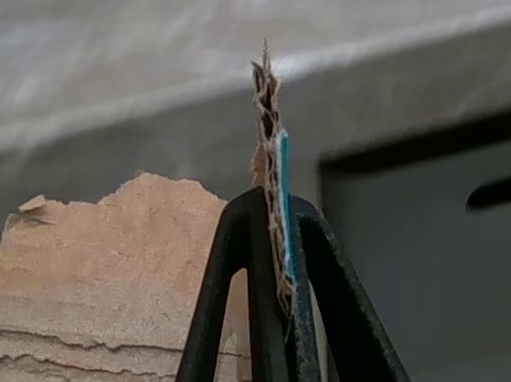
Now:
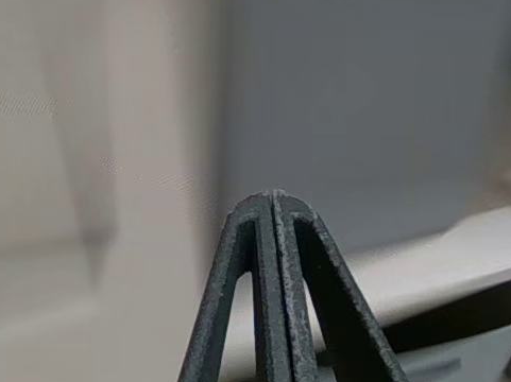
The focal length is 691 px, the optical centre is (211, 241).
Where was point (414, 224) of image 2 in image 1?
out of view
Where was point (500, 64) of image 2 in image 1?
out of view
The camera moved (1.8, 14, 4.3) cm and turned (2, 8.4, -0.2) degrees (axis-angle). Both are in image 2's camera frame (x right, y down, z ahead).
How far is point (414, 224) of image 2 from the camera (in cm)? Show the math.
In image 1: out of view, so can't triangulate
Estimated depth ~ 55.0 cm
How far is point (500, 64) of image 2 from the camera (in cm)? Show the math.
In image 1: out of view, so can't triangulate
Estimated depth ~ 46.4 cm
